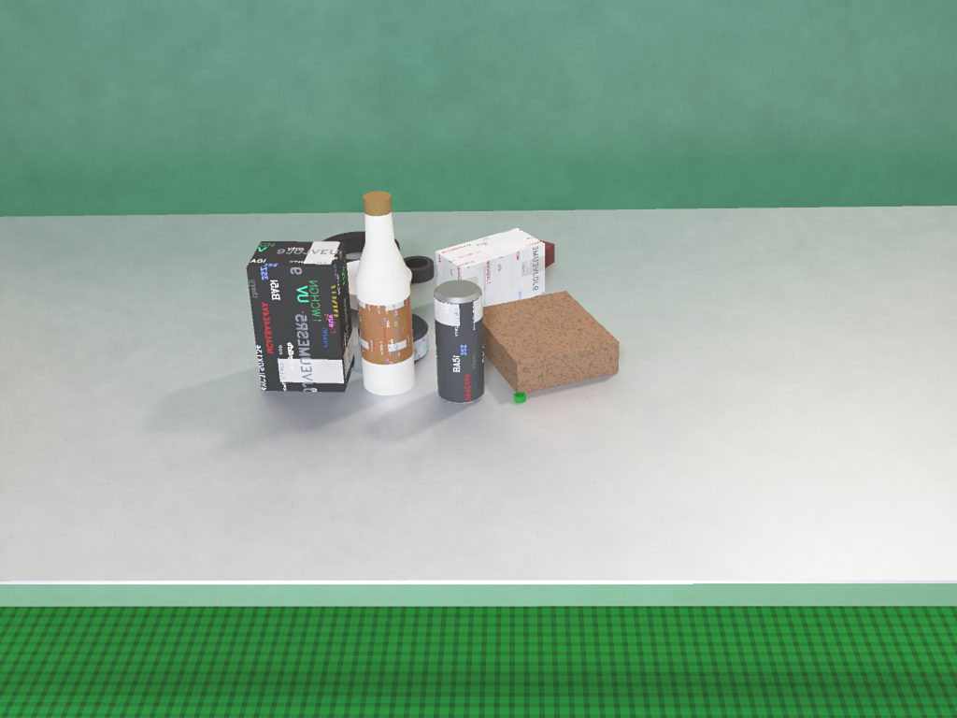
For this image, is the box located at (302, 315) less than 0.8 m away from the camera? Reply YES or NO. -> NO
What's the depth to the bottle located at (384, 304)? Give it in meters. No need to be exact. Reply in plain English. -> From the viewpoint of this photo, the bottle located at (384, 304) is 1.4 m away.
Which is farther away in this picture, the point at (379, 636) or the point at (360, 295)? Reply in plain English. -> For the point at (379, 636) versus the point at (360, 295), the deeper object is the point at (379, 636).
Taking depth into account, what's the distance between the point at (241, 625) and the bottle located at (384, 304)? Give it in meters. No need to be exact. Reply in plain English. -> Measured in 3D, the distance from the point at (241, 625) to the bottle located at (384, 304) is 1.2 m.
